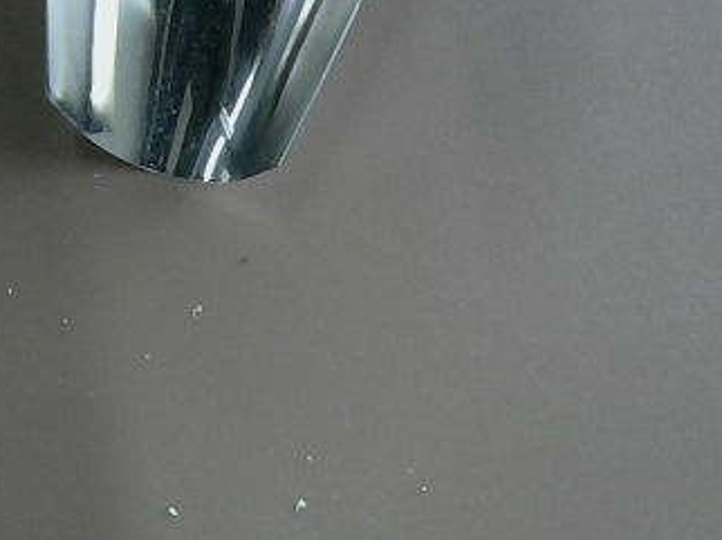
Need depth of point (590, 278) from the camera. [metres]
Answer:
0.316
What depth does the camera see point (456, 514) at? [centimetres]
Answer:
31.9
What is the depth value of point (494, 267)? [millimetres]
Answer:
314
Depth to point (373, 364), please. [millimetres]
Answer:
314
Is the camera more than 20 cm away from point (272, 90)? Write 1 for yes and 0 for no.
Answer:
1
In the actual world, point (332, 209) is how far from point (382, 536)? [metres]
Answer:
0.102
